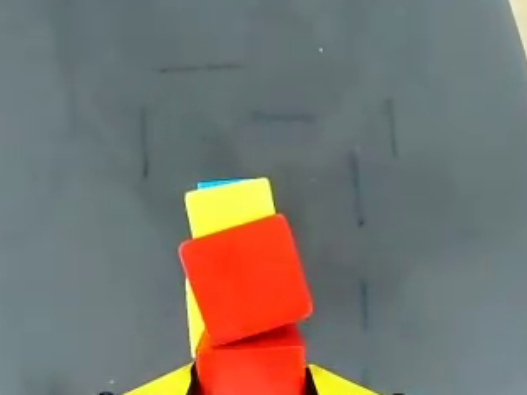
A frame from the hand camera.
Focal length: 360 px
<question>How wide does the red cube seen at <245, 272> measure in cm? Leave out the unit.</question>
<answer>3.0</answer>
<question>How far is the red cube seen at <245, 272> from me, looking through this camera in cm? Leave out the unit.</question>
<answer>9.4</answer>
